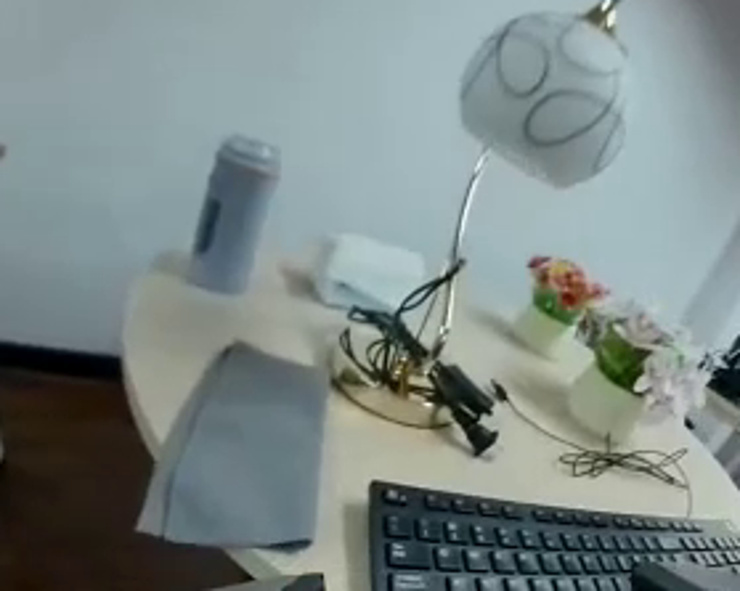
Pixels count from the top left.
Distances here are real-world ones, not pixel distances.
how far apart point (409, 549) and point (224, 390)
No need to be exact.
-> 0.2 m
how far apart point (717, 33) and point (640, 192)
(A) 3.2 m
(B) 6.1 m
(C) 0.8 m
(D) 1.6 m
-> C
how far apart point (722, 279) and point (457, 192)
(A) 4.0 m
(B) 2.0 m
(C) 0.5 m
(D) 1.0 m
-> B
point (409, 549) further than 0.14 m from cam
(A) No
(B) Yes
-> B
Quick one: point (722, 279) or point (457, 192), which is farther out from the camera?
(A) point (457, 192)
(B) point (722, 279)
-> B
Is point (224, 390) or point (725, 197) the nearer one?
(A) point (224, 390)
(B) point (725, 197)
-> A
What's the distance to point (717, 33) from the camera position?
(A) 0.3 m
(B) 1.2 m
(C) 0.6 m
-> B
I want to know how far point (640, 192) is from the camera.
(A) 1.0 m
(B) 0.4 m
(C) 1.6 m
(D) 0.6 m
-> C
